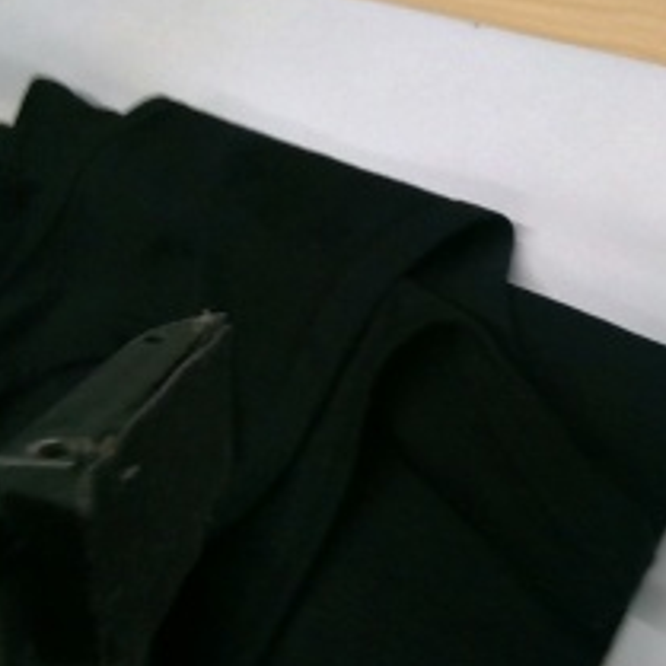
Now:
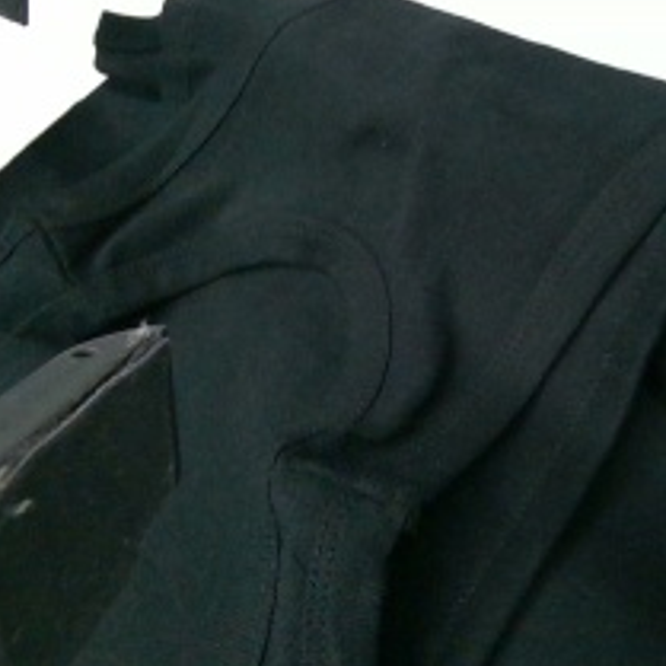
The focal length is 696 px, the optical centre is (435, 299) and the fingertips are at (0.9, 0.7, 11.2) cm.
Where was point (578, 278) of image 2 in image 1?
[323, 358]
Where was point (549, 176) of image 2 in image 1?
[301, 275]
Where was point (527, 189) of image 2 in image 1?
[285, 286]
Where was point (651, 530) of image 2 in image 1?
[383, 553]
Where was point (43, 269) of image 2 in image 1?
out of view
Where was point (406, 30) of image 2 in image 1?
[197, 151]
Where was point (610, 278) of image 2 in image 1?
[346, 357]
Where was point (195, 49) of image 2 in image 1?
[24, 169]
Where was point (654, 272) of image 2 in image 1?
[369, 352]
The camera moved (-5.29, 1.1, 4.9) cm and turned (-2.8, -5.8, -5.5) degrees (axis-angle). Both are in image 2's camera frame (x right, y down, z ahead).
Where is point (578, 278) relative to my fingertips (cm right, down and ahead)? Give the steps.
Same point in image 1: (323, 358)
Lens distortion: small
With the camera's turn undone = (323, 358) rotated by (2.8, 5.8, 5.5) degrees = (391, 316)
Disparity in x = 391 - 578 = -187 px
Pixels from centre = 391 - 435 = -44 px
Depth = (focal length · move right - pixels from centre · move ahead) / disparity = (696 · (-5.29) - (-44) · 4.9) / (-187) = (-3681.84 - (-215.6)) / (-187) = -3466.24 / (-187) = 18.5 cm
Right of the camera = (x - centre x) · depth / focal length = (578 - 435) · 18.5 / 696 = 3.8 cm
Down from the camera = (y - centre y) · depth / focal length = (278 - 299) · 18.5 / 696 = -0.6 cm
Offset = (right, down, depth) - fingertips = (3.8, -0.6, 18.5) - (0.9, 0.7, 11.2) = (2.9, -1.3, 7.3) cm
Between the fingers? no
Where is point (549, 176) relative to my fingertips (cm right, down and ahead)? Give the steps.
Same point in image 1: (301, 275)
Lens distortion: small
With the camera's turn undone = (301, 275) rotated by (2.8, 5.8, 5.5) degrees = (377, 232)
Disparity in x = 377 - 549 = -172 px
Pixels from centre = 377 - 435 = -58 px
Depth = (focal length · move right - pixels from centre · move ahead) / disparity = (696 · (-5.29) - (-58) · 4.9) / (-172) = (-3681.84 - (-284.2)) / (-172) = -3397.64 / (-172) = 19.8 cm
Right of the camera = (x - centre x) · depth / focal length = (549 - 435) · 19.8 / 696 = 3.2 cm
Down from the camera = (y - centre y) · depth / focal length = (176 - 299) · 19.8 / 696 = -3.5 cm
Offset = (right, down, depth) - fingertips = (3.2, -3.5, 19.8) - (0.9, 0.7, 11.2) = (2.3, -4.2, 8.6) cm
Between the fingers? no
